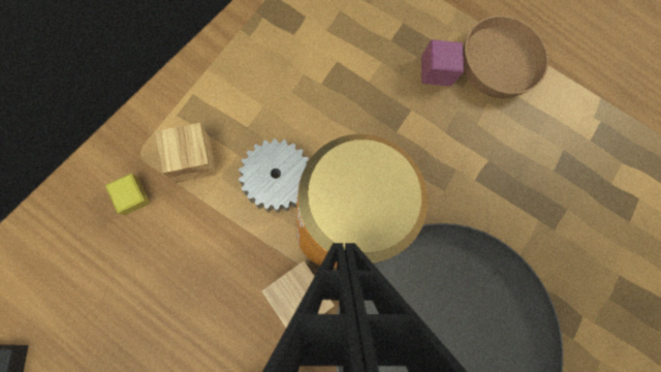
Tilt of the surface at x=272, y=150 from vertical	90 deg
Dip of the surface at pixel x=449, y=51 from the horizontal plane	0 deg
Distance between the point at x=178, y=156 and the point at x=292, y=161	76 mm
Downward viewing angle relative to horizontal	76 deg
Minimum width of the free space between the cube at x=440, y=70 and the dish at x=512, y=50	7 mm
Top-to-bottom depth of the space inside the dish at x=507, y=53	11 mm
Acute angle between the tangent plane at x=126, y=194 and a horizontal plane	0 deg
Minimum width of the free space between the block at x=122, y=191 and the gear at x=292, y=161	65 mm
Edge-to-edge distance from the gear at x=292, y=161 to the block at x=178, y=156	19 mm
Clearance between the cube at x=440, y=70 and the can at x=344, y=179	115 mm
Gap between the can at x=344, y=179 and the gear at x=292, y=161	4 mm
